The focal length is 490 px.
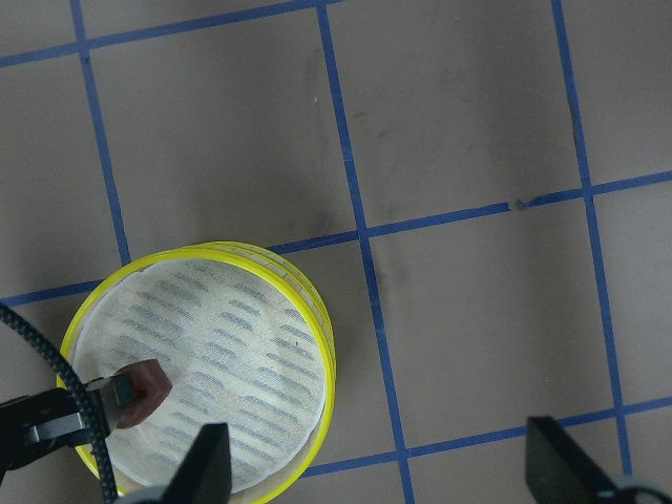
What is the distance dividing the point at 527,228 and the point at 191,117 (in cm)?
36.4

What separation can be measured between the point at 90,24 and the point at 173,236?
22.7cm

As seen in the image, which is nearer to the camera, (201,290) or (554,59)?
(201,290)

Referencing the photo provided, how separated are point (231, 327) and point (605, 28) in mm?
474

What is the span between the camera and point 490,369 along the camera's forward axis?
1.692 ft

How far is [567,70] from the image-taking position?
49.6 cm

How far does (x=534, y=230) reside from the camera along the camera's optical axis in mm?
507

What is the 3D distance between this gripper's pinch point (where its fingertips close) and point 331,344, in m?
0.273

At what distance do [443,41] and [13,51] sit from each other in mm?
434

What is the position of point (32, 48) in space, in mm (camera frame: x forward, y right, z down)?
(484, -312, -201)

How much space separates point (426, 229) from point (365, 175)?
0.084m

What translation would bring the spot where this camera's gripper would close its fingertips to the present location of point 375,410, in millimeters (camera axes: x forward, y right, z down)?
(356, 24, 111)

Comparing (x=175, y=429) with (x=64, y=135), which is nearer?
(x=175, y=429)

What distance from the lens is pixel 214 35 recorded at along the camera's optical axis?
0.487 m

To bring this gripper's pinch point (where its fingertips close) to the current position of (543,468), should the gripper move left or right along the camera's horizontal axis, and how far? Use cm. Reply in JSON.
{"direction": "right", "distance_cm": 4.5}

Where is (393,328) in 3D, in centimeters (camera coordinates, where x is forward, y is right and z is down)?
(51.1, 5.4, 8.3)

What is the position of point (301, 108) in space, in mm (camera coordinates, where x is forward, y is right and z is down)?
(494, -41, -143)

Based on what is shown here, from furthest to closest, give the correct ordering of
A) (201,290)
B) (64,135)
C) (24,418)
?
(64,135) → (201,290) → (24,418)

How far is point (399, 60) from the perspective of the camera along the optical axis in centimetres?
49.3

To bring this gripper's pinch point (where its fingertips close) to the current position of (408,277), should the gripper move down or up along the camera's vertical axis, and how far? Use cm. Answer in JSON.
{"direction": "up", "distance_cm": 3.0}

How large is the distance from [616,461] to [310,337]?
376 millimetres

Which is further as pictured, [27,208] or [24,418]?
[27,208]

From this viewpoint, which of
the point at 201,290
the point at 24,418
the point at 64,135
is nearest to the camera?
the point at 24,418

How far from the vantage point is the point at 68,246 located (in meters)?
0.498

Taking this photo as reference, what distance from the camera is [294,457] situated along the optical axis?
0.416m

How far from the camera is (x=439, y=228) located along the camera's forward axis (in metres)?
0.505

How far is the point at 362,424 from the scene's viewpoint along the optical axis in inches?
20.35
